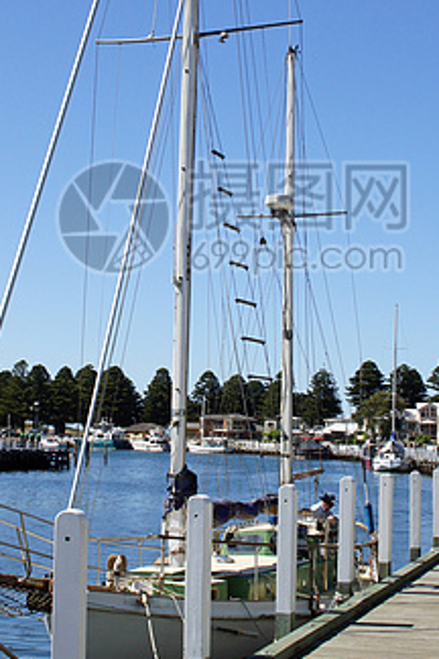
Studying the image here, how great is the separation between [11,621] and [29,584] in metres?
13.2

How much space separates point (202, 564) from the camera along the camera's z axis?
10.0m

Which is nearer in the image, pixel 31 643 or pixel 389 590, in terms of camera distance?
pixel 389 590

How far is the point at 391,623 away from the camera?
14.4m

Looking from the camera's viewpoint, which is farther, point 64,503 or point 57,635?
point 64,503

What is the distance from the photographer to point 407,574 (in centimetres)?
1911

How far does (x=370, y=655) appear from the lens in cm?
1221

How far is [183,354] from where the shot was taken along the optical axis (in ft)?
61.0

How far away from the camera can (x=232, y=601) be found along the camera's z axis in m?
17.0

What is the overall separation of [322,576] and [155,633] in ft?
20.7

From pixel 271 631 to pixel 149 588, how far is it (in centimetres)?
227

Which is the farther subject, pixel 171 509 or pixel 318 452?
pixel 318 452

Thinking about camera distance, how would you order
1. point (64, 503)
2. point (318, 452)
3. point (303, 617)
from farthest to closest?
point (64, 503)
point (318, 452)
point (303, 617)

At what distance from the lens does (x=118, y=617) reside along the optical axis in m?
15.6

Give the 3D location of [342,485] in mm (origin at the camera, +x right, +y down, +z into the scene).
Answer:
(1749, 2191, 15825)

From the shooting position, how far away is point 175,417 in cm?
1903

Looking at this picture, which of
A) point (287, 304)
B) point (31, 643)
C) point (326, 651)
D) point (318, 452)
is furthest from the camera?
point (318, 452)

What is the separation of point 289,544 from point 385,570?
5.90m

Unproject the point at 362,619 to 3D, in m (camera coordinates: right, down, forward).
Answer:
(1.88, 3.77, 14.76)

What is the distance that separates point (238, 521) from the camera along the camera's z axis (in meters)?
29.5

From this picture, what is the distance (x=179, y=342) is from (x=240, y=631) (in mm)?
4699

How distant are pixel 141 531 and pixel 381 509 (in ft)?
134

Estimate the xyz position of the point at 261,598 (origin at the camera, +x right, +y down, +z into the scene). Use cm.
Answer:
(66, 421, 1773)
